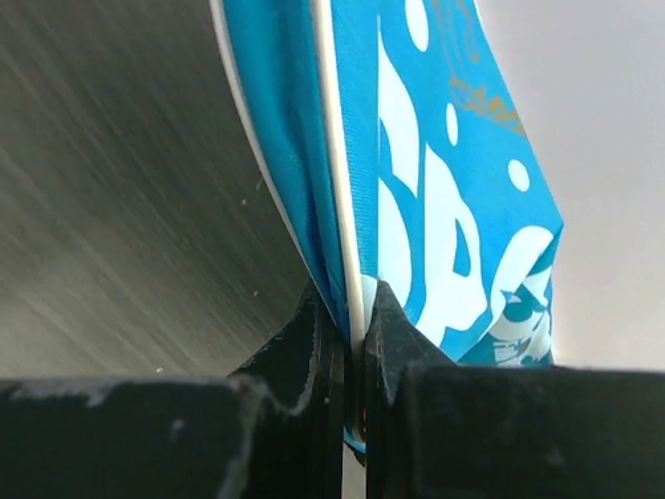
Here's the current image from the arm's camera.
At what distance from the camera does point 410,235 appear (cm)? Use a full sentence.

The z-distance from the camera to point 410,235 is 18.5 cm.

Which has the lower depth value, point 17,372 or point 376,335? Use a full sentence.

Between point 17,372 and point 376,335, the one closer to the camera is point 376,335.

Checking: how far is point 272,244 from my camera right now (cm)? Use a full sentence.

The z-distance from the camera to point 272,244 is 32.6 cm.

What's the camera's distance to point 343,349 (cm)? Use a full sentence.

From where the picture was taken, point 343,349 is about 10.5 cm away.

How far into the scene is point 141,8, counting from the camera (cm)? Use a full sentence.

The scene depth at point 141,8 is 24.4 cm.

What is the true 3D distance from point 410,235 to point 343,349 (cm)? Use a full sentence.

The real-world distance between point 410,235 and point 343,349 is approximately 8.8 cm.

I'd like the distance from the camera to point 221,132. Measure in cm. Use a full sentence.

The camera is separated from point 221,132 by 28.8 cm.

